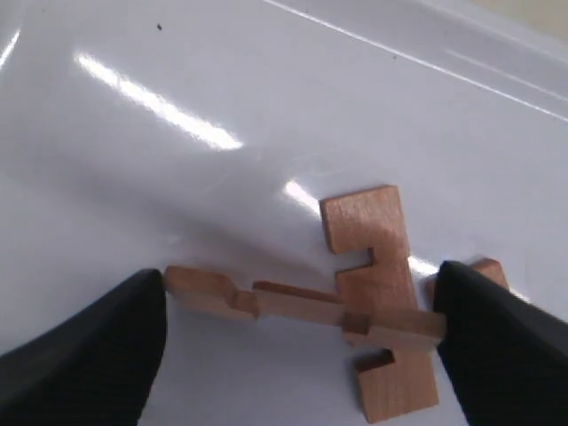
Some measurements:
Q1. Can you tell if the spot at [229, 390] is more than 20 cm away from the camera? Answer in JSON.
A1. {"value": false}

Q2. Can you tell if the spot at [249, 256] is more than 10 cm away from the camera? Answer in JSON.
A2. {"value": true}

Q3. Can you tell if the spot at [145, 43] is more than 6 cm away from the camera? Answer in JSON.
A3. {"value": true}

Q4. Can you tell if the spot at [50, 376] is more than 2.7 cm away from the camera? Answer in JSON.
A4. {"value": true}

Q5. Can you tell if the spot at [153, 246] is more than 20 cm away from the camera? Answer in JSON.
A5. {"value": false}

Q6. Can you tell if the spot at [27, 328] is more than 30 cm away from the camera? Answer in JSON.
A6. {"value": false}

